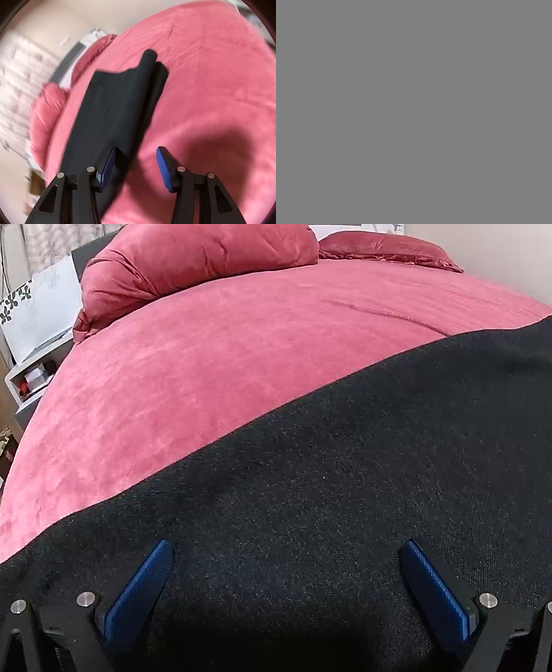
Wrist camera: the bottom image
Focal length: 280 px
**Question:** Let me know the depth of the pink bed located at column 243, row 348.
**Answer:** It's 289 mm away.

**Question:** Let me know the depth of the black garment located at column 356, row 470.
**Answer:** It's 132 mm away.

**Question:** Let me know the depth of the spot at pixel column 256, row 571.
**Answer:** It's 105 mm away.

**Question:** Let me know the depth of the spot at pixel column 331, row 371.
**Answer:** It's 232 mm away.

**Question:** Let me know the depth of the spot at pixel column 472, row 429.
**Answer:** It's 140 mm away.

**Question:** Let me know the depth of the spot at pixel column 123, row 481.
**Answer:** It's 172 mm away.

